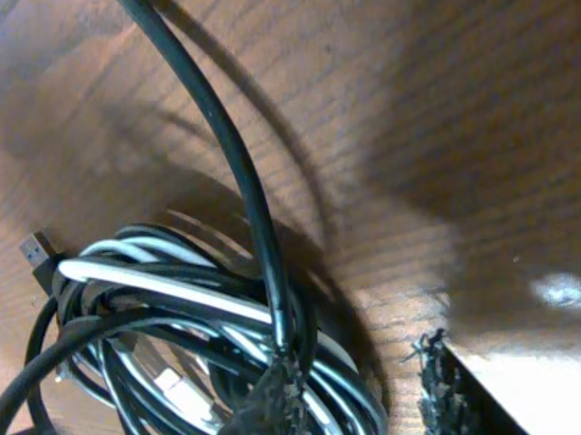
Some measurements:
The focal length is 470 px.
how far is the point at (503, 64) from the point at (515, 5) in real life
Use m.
0.008 metres
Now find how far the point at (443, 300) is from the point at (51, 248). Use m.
0.172 metres
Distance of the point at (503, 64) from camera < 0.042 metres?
no
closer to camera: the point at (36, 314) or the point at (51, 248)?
the point at (51, 248)
